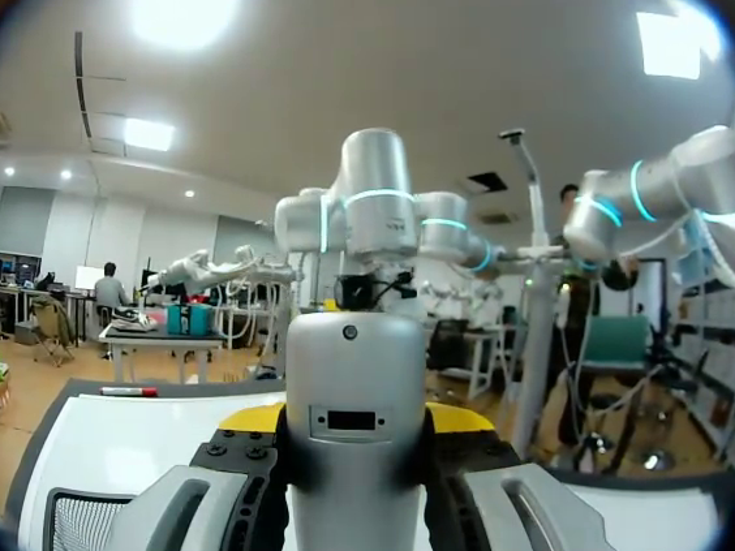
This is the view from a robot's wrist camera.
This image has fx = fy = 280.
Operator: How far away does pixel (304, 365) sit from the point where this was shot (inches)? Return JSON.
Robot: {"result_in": 3.1}
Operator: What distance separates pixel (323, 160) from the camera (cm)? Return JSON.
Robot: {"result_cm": 309.0}
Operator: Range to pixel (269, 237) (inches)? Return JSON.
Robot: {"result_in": 199.5}
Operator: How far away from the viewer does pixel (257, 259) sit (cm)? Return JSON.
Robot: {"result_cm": 145.5}
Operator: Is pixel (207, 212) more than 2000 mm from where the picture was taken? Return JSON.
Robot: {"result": true}
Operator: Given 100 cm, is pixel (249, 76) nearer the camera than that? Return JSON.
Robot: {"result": false}
